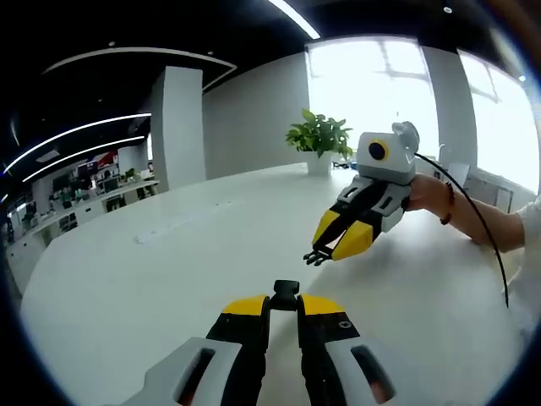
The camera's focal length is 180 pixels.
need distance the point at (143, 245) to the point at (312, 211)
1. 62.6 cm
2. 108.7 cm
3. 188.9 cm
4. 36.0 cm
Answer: 4. 36.0 cm
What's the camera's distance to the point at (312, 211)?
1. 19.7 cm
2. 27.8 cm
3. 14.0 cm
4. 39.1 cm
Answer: 4. 39.1 cm
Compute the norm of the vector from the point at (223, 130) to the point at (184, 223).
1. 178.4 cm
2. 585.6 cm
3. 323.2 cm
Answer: 3. 323.2 cm
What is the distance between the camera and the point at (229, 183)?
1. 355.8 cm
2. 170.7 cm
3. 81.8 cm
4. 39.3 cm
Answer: 3. 81.8 cm
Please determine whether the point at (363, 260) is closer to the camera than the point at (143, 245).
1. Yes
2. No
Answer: 1. Yes
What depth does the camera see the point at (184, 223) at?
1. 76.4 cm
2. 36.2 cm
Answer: 2. 36.2 cm
